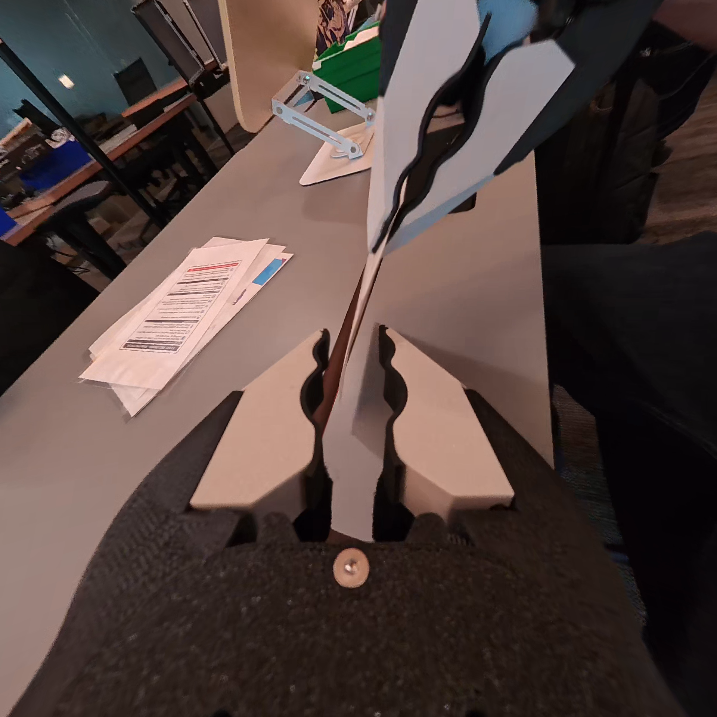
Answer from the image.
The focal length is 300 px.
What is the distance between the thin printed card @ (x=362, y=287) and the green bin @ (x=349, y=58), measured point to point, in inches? Roughly 32.9 inches.
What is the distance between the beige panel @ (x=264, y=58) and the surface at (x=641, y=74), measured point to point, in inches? Roughly 40.6 inches.
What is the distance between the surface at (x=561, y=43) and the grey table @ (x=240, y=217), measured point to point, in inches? Roughly 23.0 inches.
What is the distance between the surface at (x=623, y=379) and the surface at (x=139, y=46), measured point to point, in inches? Roughly 229.4 inches.
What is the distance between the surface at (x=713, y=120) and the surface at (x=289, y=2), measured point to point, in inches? Roughly 73.9 inches.
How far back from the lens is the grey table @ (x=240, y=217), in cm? 58.3 centimeters, roughly.
